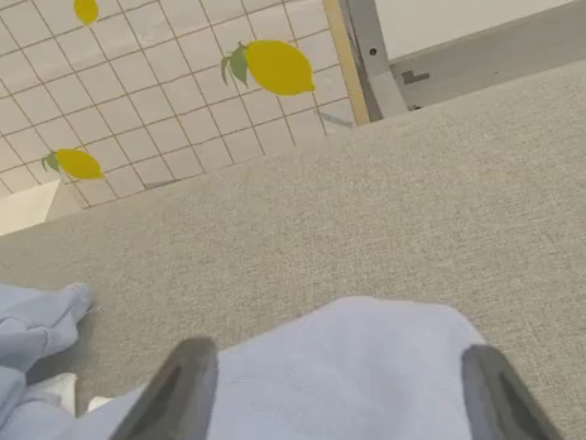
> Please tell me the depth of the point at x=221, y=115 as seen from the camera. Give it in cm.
The point at x=221, y=115 sits about 93.0 centimetres away.
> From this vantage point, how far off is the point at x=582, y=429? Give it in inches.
Looks like 7.9 inches.
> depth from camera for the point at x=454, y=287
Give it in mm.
Depth: 265 millimetres.
